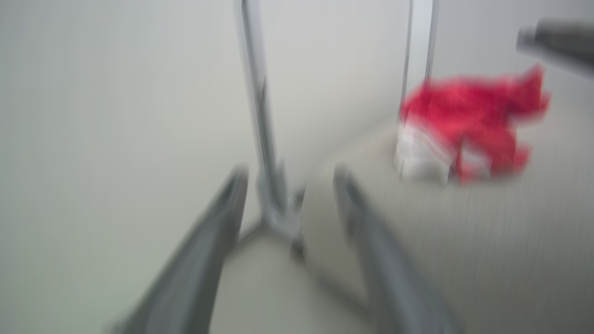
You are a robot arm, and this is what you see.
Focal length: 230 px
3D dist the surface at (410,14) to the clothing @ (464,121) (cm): 126.9
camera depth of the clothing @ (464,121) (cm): 35.7
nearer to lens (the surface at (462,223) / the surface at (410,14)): surface at (462,223)
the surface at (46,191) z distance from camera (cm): 36.1
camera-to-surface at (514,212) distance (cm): 28.9
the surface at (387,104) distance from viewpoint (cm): 135.0
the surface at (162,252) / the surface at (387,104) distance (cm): 131.2
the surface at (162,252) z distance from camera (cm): 53.7
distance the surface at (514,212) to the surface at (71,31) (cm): 71.3
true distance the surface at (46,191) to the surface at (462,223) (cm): 65.3
